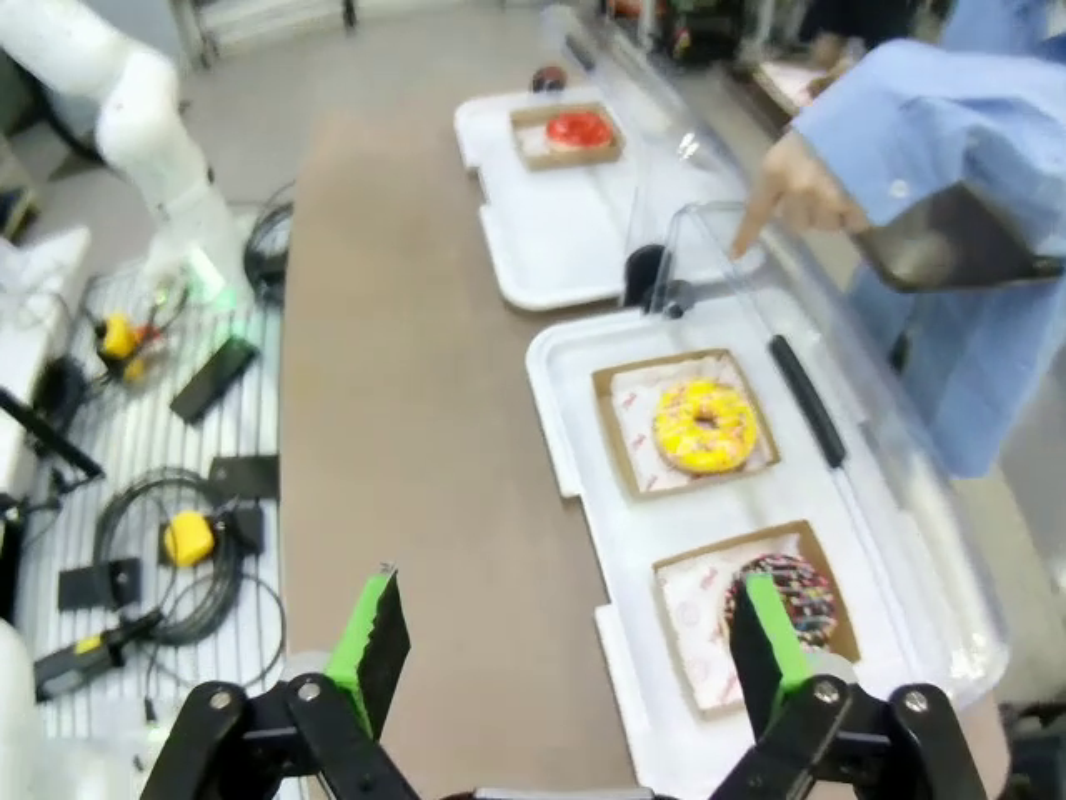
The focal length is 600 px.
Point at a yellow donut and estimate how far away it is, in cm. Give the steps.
Pixel: (705, 429)
Endpoints: (655, 415), (755, 440)
Apparent span = √((755 − 655)² + (440 − 415)²) = 103 px
True span ≈ 9.3 cm
Depth = focal length × true span ÷ apparent span = 600 × 9.3 ÷ 103 = 54.2 cm
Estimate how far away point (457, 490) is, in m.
0.53
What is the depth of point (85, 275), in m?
0.92
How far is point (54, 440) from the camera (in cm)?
53.0
